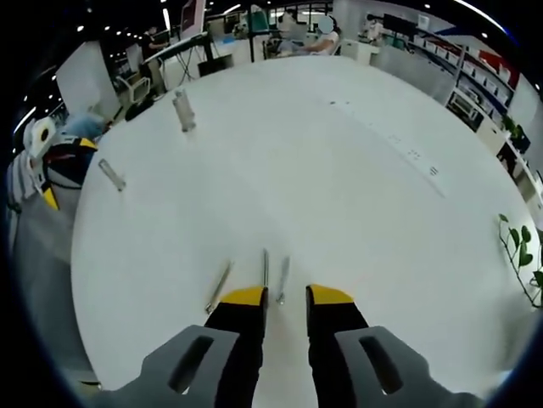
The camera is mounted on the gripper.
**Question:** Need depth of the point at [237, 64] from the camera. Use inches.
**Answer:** 58.2 in

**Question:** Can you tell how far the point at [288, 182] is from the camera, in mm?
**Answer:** 194 mm

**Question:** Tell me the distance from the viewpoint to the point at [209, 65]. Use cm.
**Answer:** 142.5 cm

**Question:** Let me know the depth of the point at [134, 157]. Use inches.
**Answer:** 9.6 in

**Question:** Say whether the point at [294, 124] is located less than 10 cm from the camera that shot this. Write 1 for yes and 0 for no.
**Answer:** 0

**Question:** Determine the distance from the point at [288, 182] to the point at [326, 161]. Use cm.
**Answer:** 5.7 cm

